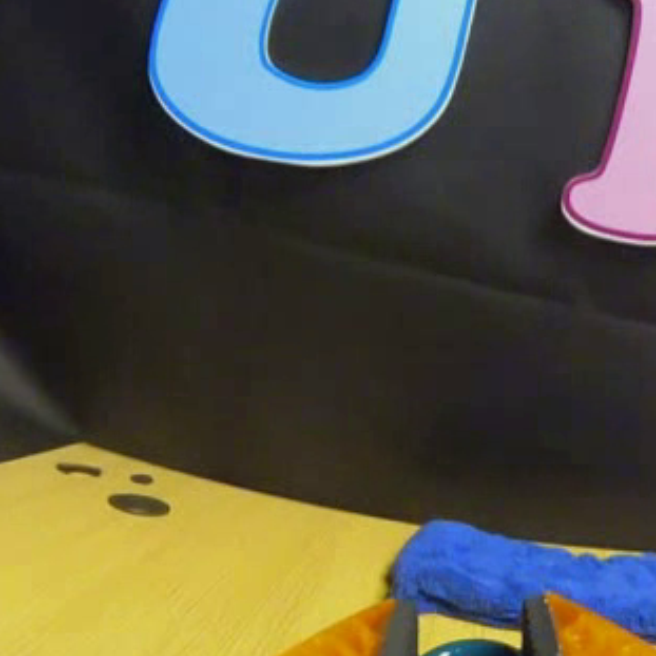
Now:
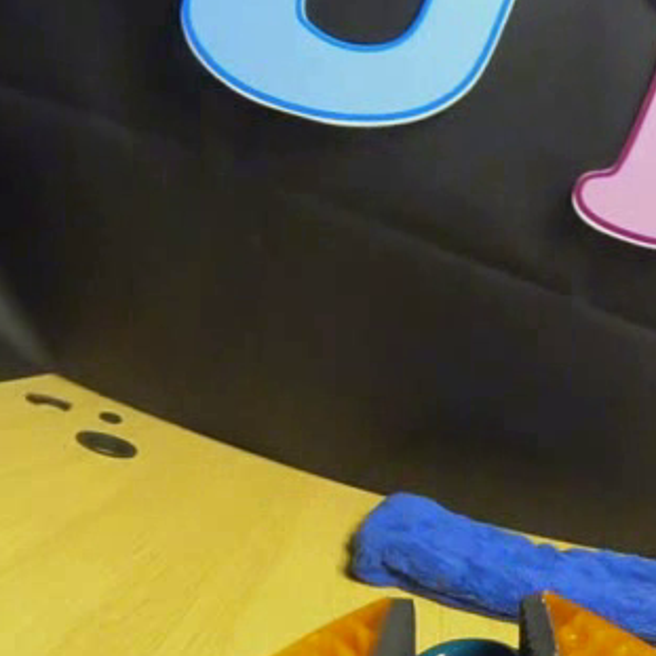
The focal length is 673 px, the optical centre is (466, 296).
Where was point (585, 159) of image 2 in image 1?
[568, 165]
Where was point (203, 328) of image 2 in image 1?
[220, 378]
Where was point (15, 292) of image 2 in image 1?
[32, 367]
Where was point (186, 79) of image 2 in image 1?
[164, 138]
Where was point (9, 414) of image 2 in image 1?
[41, 484]
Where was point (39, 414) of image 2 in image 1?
[70, 482]
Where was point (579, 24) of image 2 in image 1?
[541, 31]
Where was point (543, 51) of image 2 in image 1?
[508, 64]
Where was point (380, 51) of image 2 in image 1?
[349, 86]
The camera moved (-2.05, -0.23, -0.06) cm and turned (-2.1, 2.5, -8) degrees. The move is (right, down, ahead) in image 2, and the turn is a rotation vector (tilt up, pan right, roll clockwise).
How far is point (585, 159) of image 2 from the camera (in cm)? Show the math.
Match in image 1: (568, 165)
Lens distortion: too large to triangulate
Estimated depth ≈ 55.4 cm
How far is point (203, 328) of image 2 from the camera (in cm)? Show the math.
Match in image 1: (220, 378)
Lens distortion: too large to triangulate
Estimated depth ≈ 56.5 cm
